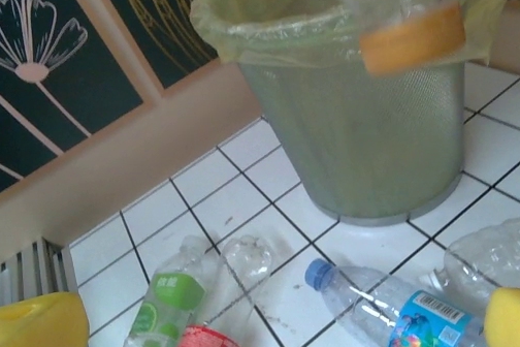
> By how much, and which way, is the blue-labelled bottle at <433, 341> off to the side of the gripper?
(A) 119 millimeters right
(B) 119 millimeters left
(A)
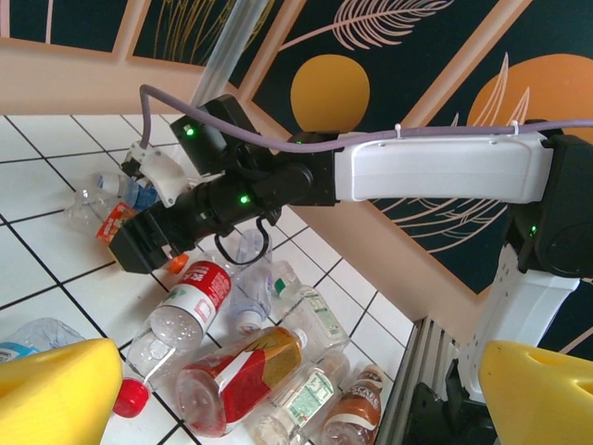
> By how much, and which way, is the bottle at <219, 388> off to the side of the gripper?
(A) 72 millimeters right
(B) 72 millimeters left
(B)
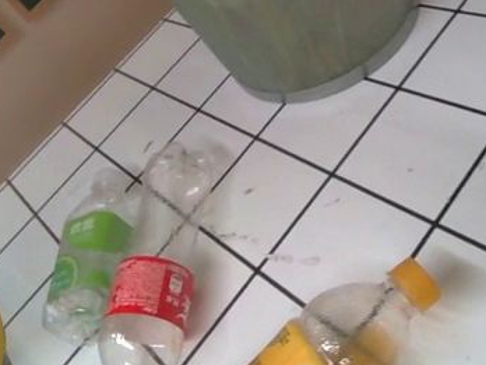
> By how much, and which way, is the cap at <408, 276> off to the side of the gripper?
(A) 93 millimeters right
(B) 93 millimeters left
(A)
